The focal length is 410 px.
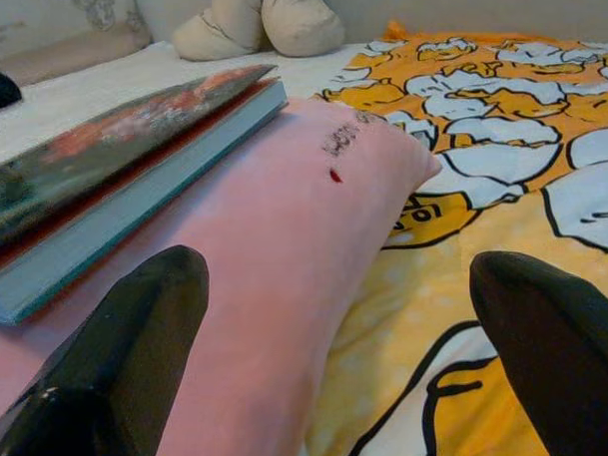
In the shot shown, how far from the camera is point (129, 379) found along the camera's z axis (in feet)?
0.200

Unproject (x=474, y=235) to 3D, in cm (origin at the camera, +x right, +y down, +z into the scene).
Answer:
(14.3, 0.7, 33.5)

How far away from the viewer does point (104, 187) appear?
0.148 meters

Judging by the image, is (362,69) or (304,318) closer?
(304,318)

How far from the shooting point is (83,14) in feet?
3.764

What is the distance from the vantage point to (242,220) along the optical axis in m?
0.180

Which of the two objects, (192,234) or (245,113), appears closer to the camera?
(192,234)

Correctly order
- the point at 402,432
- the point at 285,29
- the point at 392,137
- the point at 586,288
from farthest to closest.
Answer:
the point at 285,29 > the point at 392,137 > the point at 402,432 > the point at 586,288

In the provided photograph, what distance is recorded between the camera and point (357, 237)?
0.224 m

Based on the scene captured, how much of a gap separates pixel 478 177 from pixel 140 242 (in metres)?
0.359

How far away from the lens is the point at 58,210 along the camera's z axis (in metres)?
0.135

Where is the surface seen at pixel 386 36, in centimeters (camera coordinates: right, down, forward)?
(22.2, -51.4, 107.5)

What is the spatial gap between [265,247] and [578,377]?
0.422ft

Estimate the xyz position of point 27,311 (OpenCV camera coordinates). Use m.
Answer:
(-0.084, 0.025, 0.123)

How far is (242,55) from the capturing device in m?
1.080

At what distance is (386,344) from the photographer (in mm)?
245

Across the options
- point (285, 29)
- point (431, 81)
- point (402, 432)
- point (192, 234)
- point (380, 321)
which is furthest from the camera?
point (285, 29)

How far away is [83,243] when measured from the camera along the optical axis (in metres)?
0.136

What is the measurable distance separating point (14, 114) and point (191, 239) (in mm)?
884

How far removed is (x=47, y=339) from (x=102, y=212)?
1.74 inches

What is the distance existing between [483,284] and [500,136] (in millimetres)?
464

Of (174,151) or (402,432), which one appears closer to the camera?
(174,151)

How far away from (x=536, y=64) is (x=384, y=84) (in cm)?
29.4
